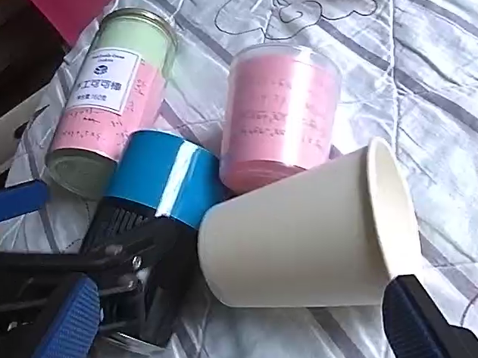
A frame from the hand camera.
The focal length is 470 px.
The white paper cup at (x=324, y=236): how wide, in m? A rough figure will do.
about 0.06 m
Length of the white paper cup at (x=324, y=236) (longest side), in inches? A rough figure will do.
about 4 in
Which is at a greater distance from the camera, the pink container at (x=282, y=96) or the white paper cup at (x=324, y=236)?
the pink container
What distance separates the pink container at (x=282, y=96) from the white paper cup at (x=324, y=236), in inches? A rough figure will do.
about 4 in
